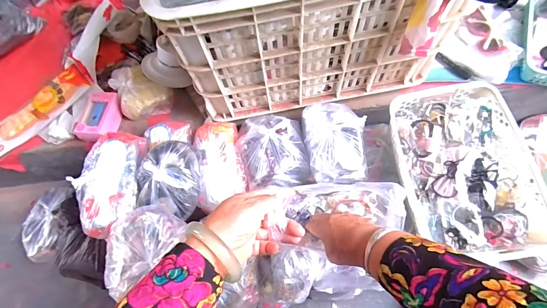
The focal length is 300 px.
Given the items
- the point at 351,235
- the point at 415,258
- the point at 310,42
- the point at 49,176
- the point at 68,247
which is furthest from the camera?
the point at 49,176

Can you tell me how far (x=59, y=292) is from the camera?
0.72 meters

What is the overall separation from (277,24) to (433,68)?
43.3 centimetres

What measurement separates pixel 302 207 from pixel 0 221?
0.92 meters

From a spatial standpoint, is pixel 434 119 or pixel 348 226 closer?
pixel 348 226

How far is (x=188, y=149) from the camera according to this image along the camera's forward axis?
0.57 m

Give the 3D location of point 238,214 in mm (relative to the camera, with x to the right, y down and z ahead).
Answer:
(-36, 61, 306)

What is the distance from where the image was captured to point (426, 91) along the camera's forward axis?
1.867ft

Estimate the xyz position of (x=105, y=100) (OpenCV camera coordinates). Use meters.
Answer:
(-0.375, -0.121, 0.670)

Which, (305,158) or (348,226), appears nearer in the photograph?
(348,226)

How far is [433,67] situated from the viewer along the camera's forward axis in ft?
2.24

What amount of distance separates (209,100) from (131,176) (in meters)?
0.21

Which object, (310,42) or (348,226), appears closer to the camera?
(348,226)

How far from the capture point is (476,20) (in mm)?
699

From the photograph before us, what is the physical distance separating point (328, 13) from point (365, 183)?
0.26 m

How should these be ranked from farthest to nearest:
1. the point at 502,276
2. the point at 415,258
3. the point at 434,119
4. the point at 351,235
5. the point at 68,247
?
the point at 68,247 > the point at 434,119 > the point at 351,235 > the point at 415,258 > the point at 502,276

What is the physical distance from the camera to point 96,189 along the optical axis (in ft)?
1.75

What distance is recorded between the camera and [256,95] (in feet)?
1.99

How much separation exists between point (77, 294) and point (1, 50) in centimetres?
64.1

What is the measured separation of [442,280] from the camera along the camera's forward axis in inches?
10.58

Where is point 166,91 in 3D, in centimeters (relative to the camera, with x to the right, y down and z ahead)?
(-24.1, -14.1, 67.8)

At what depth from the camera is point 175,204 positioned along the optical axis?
546 millimetres

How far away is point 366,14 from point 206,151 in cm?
37.1
